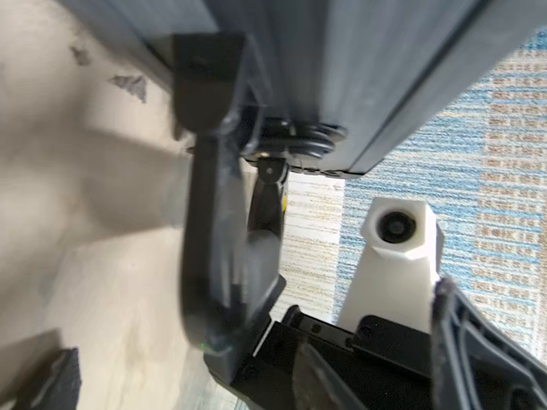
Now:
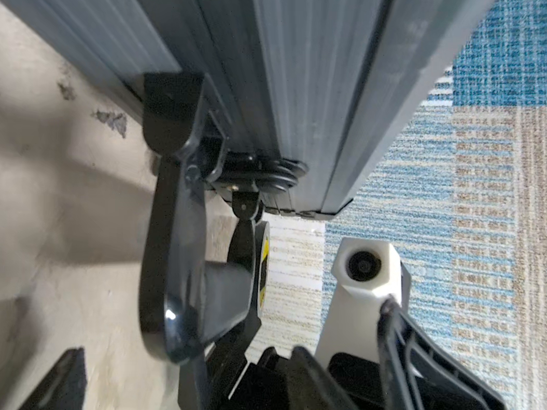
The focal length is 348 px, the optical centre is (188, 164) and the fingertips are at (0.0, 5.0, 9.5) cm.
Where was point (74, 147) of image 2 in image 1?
[91, 117]
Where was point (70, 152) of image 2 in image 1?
[87, 122]
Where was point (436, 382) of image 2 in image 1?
[482, 356]
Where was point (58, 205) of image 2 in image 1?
[78, 183]
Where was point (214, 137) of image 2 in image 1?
[250, 105]
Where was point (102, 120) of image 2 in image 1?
[120, 85]
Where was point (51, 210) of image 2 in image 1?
[71, 189]
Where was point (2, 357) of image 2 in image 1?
[29, 348]
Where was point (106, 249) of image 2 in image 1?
[130, 223]
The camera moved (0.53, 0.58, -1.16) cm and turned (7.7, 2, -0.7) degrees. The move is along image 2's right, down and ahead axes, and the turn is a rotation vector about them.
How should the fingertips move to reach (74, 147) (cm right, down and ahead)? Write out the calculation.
In image 1: (91, 117)
Lens distortion: small, but non-square pixels can throw off triangulation
Estimated depth ~ 11.0 cm
Right of the camera = (x - centre x) * depth / focal length = (74 - 188) * 11.0 / 348 = -3.6 cm
Down from the camera = (y - centre y) * depth / focal length = (147 - 164) * 11.0 / 348 = -0.5 cm
Offset = (right, down, depth) - fingertips = (-3.6, -0.5, 11.0) - (0.0, 5.0, 9.5) = (-3.6, -5.5, 1.5) cm
Would closing now pinch that exact spot? no
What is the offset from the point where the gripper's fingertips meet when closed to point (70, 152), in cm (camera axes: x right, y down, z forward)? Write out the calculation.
In image 1: (87, 122)
Lens distortion: small, but non-square pixels can throw off triangulation
Estimated depth ~ 10.9 cm
Right of the camera = (x - centre x) * depth / focal length = (70 - 188) * 10.9 / 348 = -3.7 cm
Down from the camera = (y - centre y) * depth / focal length = (152 - 164) * 10.9 / 348 = -0.4 cm
Offset = (right, down, depth) - fingertips = (-3.7, -0.4, 10.9) - (0.0, 5.0, 9.5) = (-3.7, -5.4, 1.4) cm
Would closing now pinch that exact spot? no
